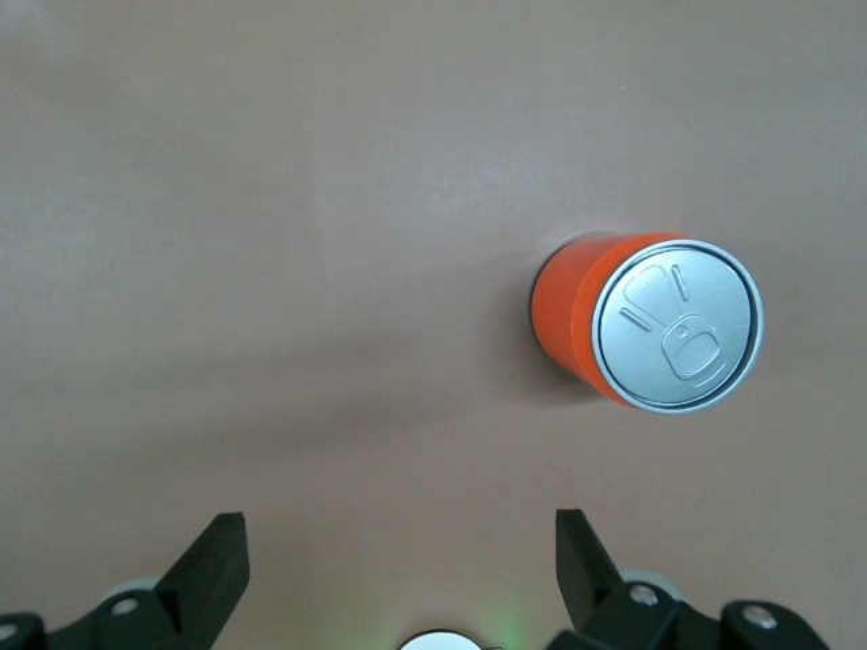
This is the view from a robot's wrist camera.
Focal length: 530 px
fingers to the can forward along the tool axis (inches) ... 12.7
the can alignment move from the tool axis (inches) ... right 8.4 / up 1.3
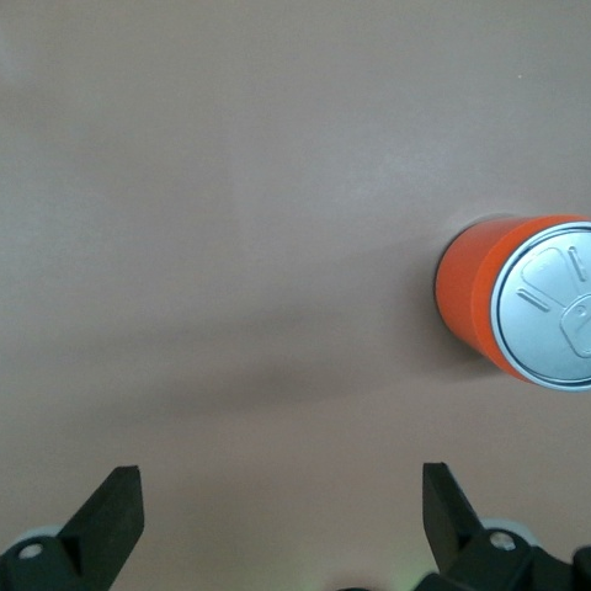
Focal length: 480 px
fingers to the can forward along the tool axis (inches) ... 11.5
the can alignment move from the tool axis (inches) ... right 9.6 / up 1.1
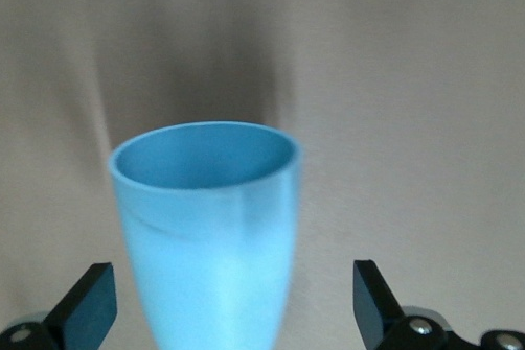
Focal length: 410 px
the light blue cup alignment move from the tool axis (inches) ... left 0.3 / up 1.6
